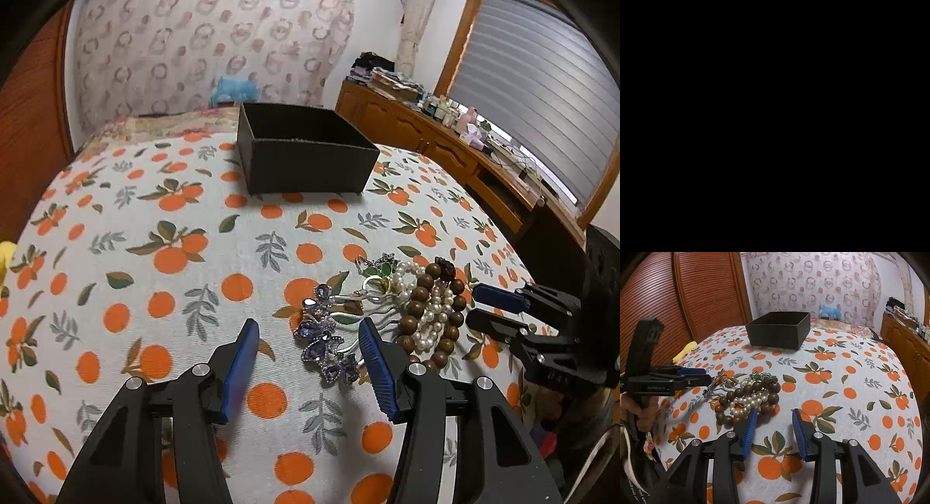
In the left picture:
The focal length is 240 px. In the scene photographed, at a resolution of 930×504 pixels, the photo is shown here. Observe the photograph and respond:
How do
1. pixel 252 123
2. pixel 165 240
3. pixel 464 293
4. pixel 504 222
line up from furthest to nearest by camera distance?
1. pixel 504 222
2. pixel 252 123
3. pixel 464 293
4. pixel 165 240

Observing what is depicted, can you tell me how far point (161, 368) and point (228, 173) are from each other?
195 millimetres

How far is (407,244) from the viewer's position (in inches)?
8.80

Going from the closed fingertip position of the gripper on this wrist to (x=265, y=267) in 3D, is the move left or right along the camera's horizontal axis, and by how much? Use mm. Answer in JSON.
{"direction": "left", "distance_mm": 31}

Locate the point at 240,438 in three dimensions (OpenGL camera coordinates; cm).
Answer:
(-3.5, -9.0, -9.5)

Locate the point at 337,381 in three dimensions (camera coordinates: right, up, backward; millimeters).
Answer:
(16, -69, -128)

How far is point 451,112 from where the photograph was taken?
1.226 meters

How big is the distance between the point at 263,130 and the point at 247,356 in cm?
27.7

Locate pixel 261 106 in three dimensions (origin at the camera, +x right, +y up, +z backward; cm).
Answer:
(-6.0, 19.6, -24.6)

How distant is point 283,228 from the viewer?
0.641 feet

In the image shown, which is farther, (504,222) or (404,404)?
(504,222)

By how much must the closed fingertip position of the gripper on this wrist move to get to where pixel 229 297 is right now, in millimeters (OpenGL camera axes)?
(-52, 14, -16)

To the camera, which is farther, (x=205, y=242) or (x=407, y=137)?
(x=407, y=137)

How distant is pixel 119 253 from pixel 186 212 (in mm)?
68

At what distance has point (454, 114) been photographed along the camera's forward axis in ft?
4.009

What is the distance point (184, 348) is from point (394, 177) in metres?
0.325

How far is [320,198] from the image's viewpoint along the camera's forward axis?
23.4 cm

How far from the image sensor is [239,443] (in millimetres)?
93

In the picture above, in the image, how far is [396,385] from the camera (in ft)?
0.233

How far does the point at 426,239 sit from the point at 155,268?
10.10 inches

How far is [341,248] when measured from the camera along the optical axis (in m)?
0.197

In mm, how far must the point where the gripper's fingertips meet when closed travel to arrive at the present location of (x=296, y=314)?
22

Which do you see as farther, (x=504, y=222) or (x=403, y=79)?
(x=403, y=79)

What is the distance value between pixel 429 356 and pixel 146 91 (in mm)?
2217

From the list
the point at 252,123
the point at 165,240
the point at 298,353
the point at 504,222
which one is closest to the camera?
the point at 298,353

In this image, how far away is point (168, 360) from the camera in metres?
0.111

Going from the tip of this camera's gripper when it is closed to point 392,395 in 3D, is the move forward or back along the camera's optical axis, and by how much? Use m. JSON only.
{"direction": "back", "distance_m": 0.062}
